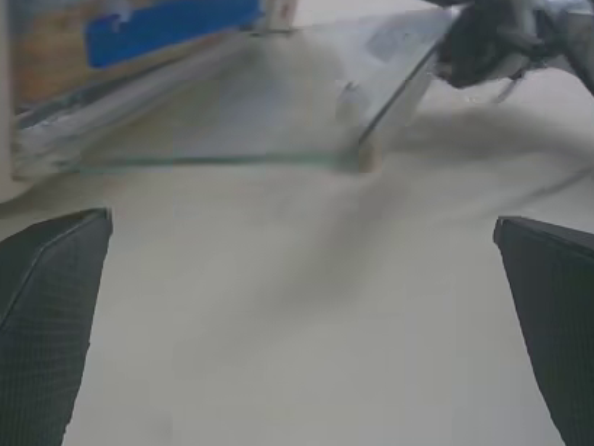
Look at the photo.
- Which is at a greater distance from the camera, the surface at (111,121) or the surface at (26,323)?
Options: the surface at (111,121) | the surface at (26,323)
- the surface at (111,121)
